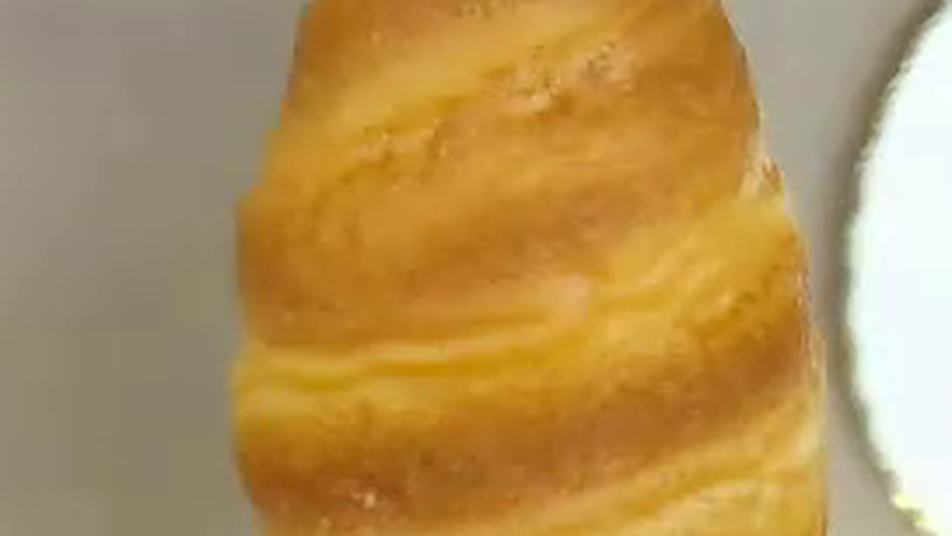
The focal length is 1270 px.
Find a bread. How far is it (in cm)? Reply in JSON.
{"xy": [530, 380], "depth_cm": 10.0}
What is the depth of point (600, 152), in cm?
10.0
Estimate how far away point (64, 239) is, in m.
0.313
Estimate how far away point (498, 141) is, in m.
0.100
